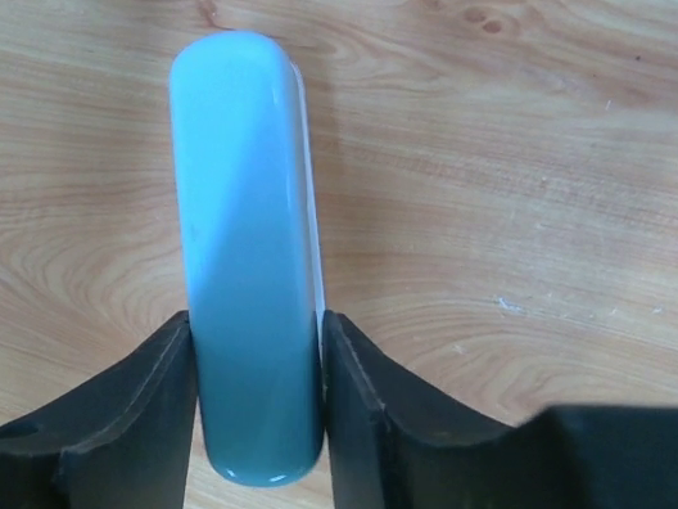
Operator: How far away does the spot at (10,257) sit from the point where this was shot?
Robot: Maybe 0.172 m.
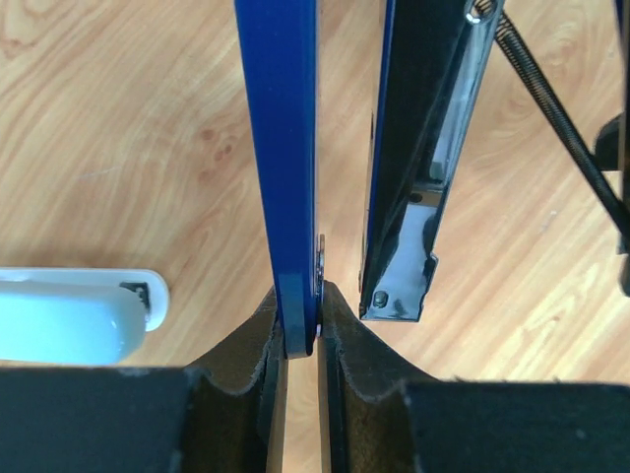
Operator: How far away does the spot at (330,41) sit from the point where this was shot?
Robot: Maybe 0.195 m.
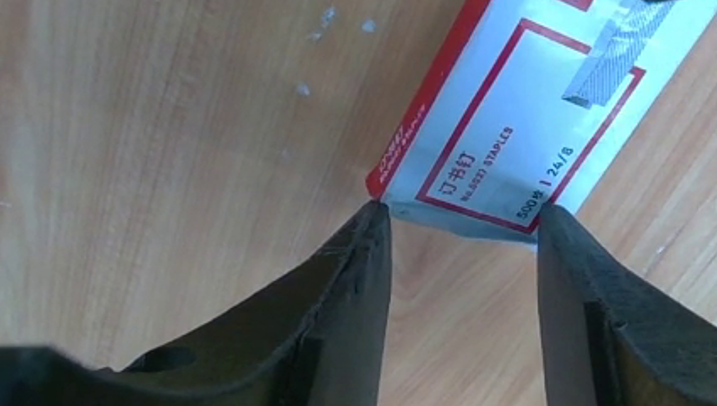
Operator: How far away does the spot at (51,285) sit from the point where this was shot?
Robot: Maybe 0.171 m.
